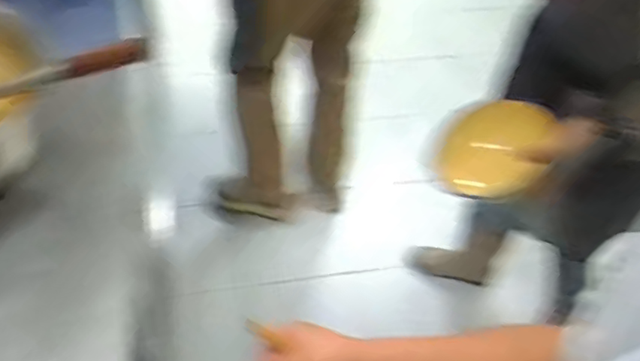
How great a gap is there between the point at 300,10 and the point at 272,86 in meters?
0.251

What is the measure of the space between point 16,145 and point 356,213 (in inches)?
45.90

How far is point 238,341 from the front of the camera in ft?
4.975

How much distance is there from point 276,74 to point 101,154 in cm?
48.4

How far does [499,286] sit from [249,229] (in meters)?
0.728

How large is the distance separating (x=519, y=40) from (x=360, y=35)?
132.1 cm

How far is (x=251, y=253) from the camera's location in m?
1.764

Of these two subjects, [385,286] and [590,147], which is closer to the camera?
[590,147]

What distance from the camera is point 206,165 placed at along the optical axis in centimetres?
175.9

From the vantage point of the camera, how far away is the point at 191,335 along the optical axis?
4.789 ft

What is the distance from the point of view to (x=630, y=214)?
1038mm

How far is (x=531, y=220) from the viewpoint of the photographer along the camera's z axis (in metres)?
1.108

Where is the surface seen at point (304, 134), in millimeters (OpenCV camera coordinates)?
(-44, -131, 1701)

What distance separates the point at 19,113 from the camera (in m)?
0.789

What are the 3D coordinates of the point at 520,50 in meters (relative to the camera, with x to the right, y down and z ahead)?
(0.376, -0.244, 1.126)

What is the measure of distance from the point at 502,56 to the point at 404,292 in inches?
30.51

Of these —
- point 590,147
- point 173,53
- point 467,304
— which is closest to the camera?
point 590,147

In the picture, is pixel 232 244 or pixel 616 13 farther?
pixel 232 244

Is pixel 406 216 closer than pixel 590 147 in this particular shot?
No

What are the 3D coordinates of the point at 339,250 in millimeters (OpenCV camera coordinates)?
(59, 214, 1841)

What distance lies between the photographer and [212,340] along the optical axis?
1.490 metres

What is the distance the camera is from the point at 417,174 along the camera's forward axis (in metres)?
1.860

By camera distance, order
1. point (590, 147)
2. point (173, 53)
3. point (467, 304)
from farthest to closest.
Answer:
point (173, 53) → point (467, 304) → point (590, 147)
